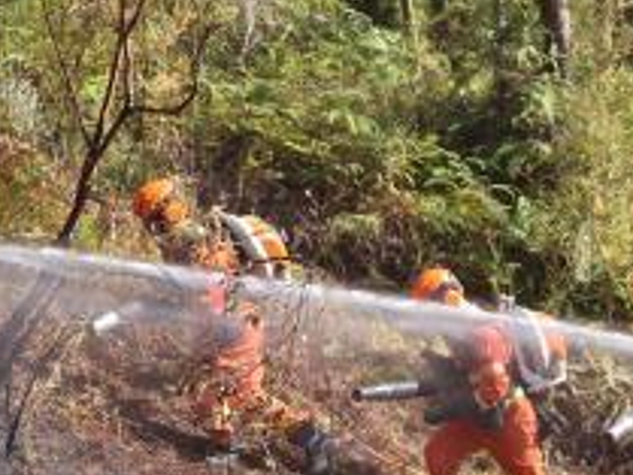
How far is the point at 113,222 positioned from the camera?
420 inches

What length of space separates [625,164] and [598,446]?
2.42 m

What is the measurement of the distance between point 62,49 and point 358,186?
3128mm

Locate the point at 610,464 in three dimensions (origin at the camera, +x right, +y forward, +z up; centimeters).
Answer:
(225, 1087, -176)

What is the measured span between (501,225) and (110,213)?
3156mm

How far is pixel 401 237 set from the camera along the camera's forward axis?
1189cm

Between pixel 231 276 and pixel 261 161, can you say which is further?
pixel 261 161

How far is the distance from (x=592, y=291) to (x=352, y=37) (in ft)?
10.9

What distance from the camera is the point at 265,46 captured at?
42.4 feet

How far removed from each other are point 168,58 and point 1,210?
74.6 inches

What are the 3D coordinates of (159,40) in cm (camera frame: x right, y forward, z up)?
(-112, 1097, 144)

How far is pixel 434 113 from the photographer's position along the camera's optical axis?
12781mm

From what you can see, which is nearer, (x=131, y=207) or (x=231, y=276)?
(x=231, y=276)

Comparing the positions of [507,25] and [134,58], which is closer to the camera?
[134,58]

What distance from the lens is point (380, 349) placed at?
426 inches

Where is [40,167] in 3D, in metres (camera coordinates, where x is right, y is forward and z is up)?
(-1.88, 10.60, 0.48)

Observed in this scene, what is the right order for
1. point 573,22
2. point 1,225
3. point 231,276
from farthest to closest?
point 573,22 → point 1,225 → point 231,276

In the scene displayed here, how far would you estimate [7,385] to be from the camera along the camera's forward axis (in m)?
8.89

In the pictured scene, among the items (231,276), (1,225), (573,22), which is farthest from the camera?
(573,22)

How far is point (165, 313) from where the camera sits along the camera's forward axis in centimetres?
1008

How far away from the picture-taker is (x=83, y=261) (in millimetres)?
9801

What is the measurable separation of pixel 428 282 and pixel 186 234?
5.24 feet

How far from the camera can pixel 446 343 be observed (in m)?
9.52
